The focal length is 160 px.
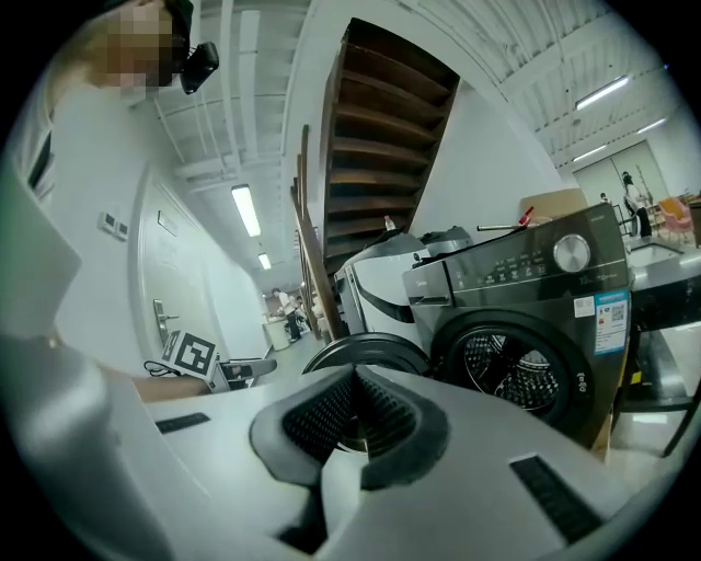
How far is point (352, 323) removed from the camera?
1.265m

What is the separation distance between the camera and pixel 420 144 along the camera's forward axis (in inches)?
58.45

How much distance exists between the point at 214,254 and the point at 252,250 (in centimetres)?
163.6

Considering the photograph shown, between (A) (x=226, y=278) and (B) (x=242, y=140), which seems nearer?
(B) (x=242, y=140)

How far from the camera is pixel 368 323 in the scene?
1040mm

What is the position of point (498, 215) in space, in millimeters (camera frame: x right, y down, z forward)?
(1454, -651, 1264)

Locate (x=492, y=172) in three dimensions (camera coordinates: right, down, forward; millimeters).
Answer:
(1384, -1072, 1170)

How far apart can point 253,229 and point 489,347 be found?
310.0 cm

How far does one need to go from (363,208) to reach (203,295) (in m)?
2.036

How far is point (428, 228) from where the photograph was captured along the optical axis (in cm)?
196.8

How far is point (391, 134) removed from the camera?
1.296 meters

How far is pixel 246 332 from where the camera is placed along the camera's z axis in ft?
8.315

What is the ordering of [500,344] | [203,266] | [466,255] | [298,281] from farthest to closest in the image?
[298,281] → [203,266] → [500,344] → [466,255]

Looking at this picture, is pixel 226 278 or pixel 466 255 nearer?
pixel 466 255

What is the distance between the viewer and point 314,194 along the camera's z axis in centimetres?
185.0

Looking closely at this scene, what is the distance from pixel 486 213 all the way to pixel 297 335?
176.94 inches

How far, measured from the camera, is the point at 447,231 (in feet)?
4.556

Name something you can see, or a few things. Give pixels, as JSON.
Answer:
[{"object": "round knob", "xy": [570, 253]}, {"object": "open drum", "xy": [509, 373]}]
